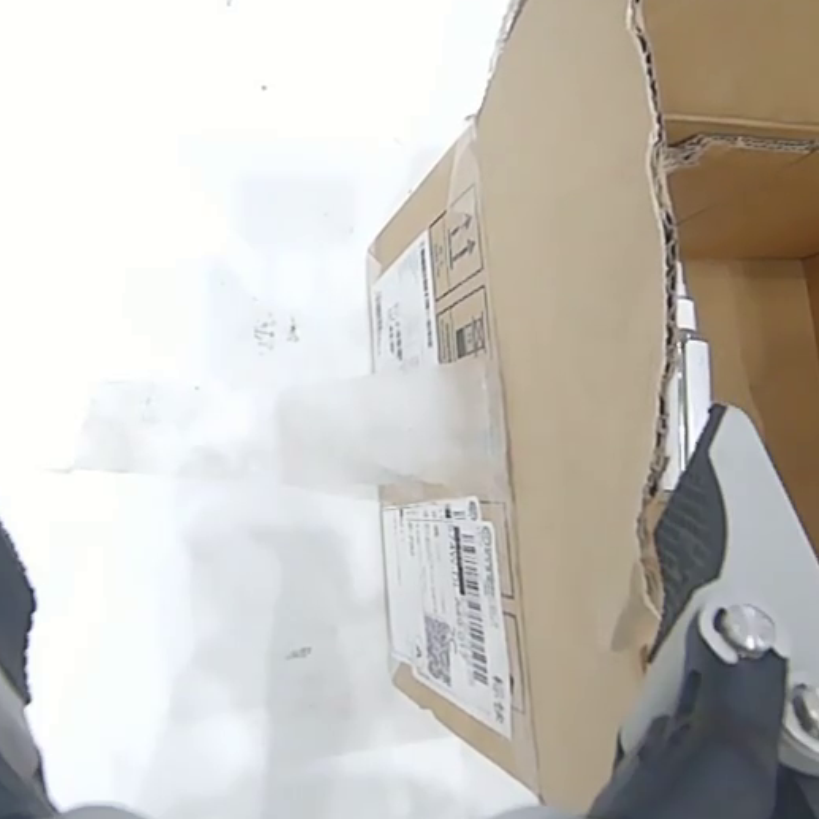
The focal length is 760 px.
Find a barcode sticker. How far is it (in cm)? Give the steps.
Location: (449, 628)
Edge pixels: (433, 502), (455, 704)
Span in pixels = sqrt((455 - 433)^2 + (704 - 502)^2) = 203 px
True span: about 8.1 cm
Depth = focal length * true span / span in pixels = 760 * 8.1 / 203 = 30.3 cm
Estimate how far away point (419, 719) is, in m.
0.39
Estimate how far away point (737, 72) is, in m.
0.28
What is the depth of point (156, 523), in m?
0.38
